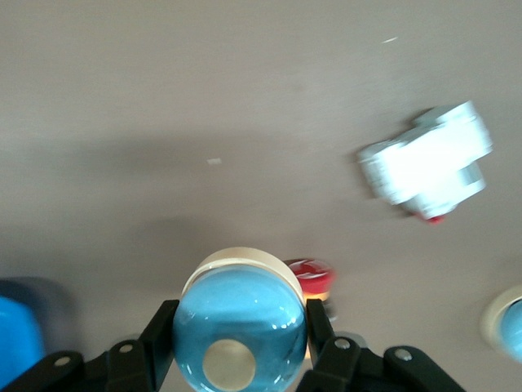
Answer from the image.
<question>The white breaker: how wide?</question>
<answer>Around 6.9 cm.</answer>
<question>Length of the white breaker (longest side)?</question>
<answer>Around 10.9 cm.</answer>
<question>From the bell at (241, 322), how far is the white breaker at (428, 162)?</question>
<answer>Around 18.4 cm.</answer>
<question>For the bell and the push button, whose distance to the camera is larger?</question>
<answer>The push button.</answer>
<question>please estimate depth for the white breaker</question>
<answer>Around 23.1 cm.</answer>
